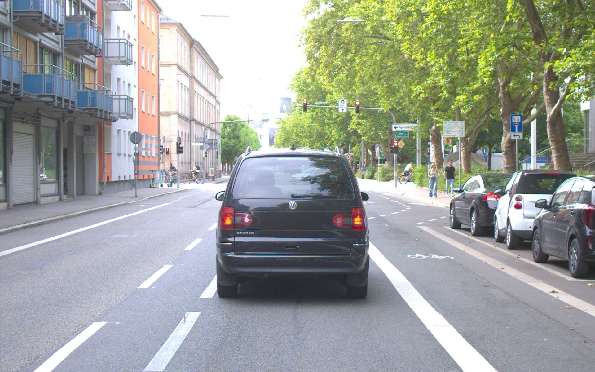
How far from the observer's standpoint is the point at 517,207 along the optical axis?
20.3m

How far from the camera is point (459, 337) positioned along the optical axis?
975 cm

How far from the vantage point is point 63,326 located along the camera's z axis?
10.3 m

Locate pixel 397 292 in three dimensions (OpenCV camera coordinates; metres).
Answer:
(1.26, 1.36, 13.14)

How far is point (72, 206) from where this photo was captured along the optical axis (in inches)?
1502

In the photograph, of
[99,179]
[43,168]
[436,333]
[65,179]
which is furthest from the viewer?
[99,179]

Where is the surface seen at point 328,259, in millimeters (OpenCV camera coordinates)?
(356, 821, 11325)

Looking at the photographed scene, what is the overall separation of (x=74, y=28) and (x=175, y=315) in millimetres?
29888

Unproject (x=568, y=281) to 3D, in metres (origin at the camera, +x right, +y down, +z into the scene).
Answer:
(3.84, 1.39, 14.96)

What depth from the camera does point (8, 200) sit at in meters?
34.2

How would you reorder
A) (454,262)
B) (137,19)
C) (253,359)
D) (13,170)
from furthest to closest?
(137,19)
(13,170)
(454,262)
(253,359)

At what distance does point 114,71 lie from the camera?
5188 centimetres

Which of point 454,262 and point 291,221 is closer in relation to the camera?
point 291,221

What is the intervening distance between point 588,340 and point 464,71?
44748 mm

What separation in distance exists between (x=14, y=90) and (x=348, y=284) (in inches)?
799

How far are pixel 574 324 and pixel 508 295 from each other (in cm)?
247

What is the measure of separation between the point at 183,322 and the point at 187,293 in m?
2.37

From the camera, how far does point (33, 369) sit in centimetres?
803

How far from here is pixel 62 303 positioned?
1210cm

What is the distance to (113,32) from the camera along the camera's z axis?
47.2 metres

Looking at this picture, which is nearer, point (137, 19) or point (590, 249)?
point (590, 249)

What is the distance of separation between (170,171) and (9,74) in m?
45.5

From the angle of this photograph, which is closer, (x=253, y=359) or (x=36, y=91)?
(x=253, y=359)
